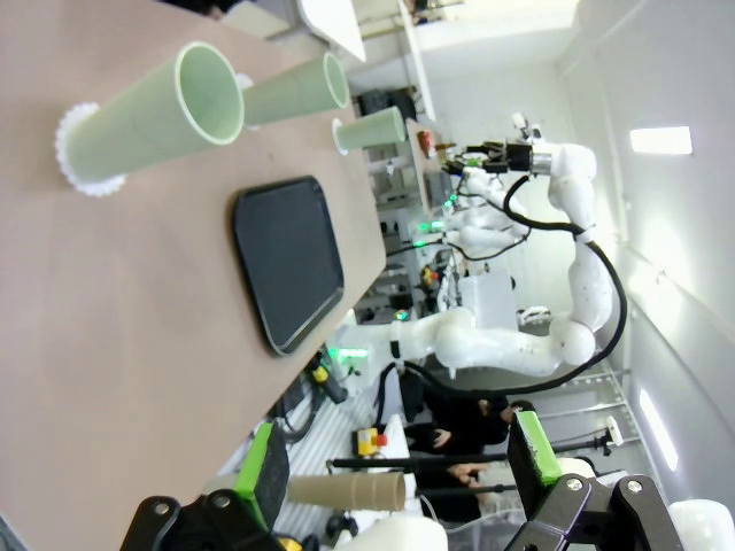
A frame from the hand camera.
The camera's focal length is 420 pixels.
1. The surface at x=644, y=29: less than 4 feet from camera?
no
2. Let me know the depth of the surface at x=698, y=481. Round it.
roughly 7 feet
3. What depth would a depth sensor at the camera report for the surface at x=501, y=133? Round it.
roughly 16 feet
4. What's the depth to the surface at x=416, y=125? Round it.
roughly 8 feet
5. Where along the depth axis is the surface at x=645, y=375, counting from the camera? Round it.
roughly 11 feet
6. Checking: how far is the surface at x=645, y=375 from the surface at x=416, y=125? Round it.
roughly 11 feet
